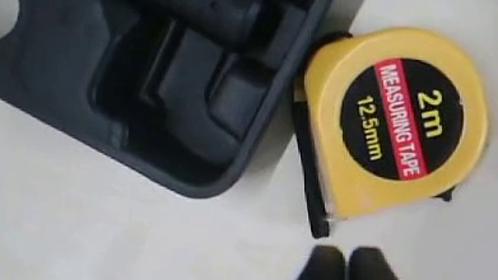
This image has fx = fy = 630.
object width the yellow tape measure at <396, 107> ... 6 centimeters
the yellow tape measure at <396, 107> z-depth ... 21 centimeters
